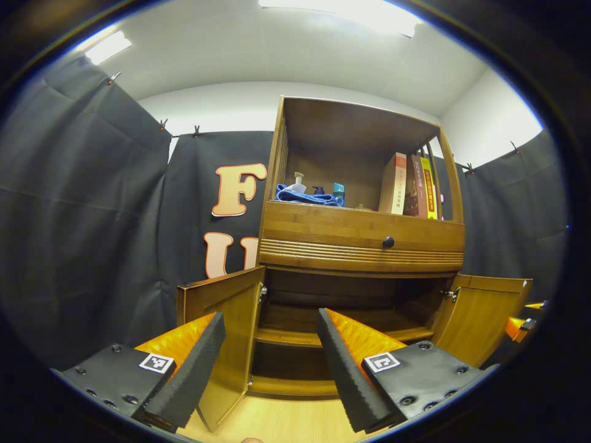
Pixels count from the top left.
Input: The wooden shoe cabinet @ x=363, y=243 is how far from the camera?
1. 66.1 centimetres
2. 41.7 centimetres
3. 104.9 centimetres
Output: 2. 41.7 centimetres
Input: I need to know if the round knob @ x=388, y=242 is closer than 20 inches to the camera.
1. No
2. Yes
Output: 2. Yes
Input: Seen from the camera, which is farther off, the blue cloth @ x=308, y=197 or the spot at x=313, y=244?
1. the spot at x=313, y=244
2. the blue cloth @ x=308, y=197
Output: 2. the blue cloth @ x=308, y=197
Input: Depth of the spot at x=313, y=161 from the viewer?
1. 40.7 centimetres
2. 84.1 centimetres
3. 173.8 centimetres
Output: 2. 84.1 centimetres
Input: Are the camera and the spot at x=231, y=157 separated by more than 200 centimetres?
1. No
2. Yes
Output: 1. No
